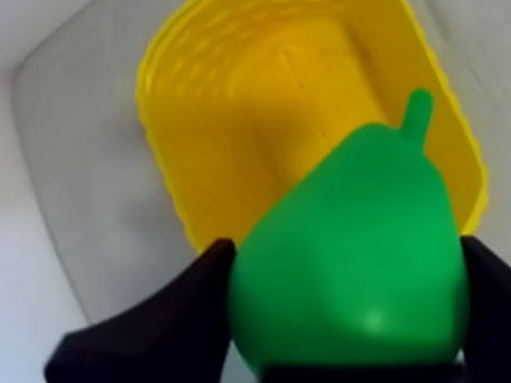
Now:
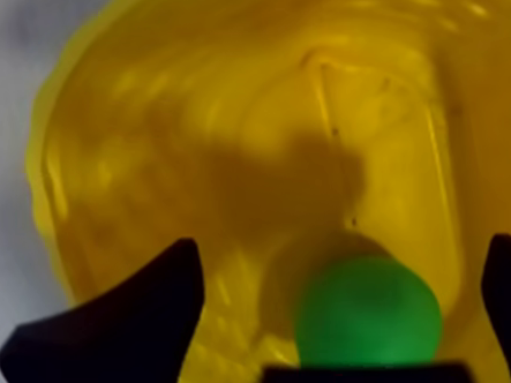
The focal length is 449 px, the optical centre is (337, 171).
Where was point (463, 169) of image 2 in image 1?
[380, 87]
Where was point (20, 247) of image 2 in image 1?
[133, 205]
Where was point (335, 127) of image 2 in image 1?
[299, 82]
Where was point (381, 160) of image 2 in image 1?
[330, 94]
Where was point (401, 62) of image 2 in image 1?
[327, 37]
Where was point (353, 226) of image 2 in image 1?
[325, 138]
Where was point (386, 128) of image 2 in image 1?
[329, 75]
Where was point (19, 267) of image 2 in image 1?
[133, 219]
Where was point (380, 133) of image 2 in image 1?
[325, 78]
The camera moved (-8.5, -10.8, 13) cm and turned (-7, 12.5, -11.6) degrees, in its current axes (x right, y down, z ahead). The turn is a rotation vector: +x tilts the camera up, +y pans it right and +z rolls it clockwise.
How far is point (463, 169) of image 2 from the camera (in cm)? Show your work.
In image 1: (380, 87)
Lens distortion: small
Without the rotation = (380, 87) rotated by (7, -12.5, 11.6) degrees = (304, 30)
Disparity in x = 304 − 463 = -159 px
Pixels from centre = 304 − 337 = -33 px
Depth = (focal length × move right − pixels from centre × move ahead) / disparity = (449 × (-8.5) − (-33) × 13) / (-159) = (-3816.5 − (-429)) / (-159) = -3387.5 / (-159) = 21.3 cm
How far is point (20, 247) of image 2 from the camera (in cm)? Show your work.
In image 1: (133, 205)
Lens distortion: too large to triangulate
Estimated depth ≈ 21.7 cm
